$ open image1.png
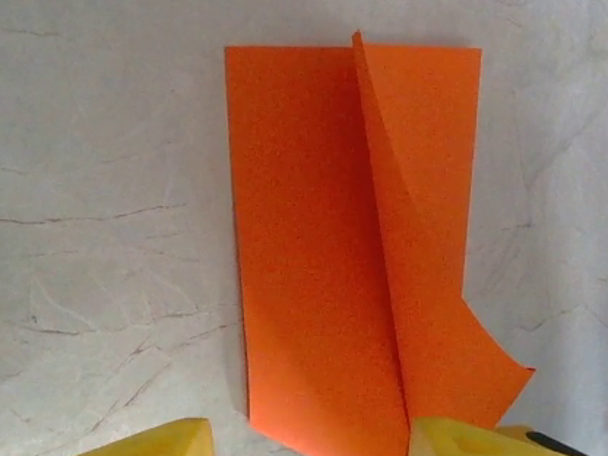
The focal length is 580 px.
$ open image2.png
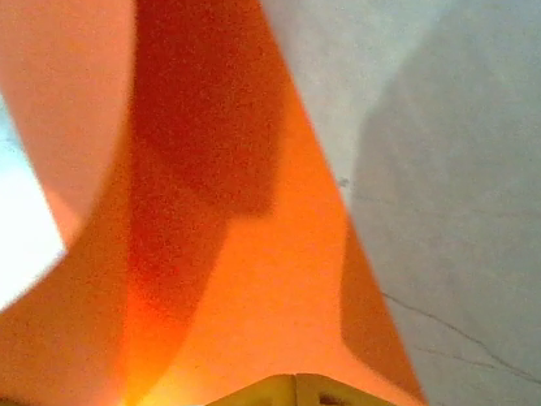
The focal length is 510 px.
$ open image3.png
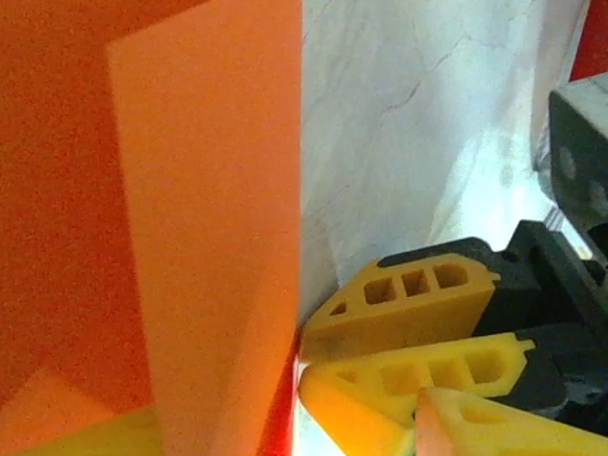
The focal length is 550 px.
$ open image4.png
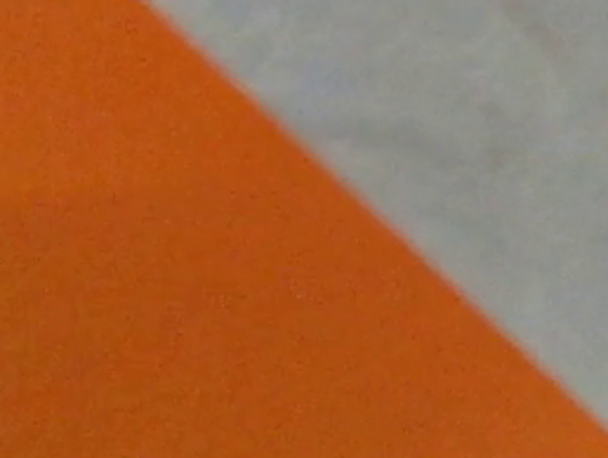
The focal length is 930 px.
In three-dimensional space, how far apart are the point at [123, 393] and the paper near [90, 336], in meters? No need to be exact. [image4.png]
0.01 m
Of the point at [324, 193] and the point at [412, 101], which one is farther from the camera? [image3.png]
the point at [412, 101]
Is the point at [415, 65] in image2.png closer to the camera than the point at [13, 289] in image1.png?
yes
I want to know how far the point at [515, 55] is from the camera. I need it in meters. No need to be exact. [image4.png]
0.14 m
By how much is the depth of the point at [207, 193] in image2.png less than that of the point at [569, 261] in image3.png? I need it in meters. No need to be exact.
0.08 m
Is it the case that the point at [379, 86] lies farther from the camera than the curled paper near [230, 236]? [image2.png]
no
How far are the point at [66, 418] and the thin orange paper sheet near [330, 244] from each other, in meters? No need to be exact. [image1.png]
0.08 m
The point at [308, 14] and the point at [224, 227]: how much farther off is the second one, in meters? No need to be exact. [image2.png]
0.03 m
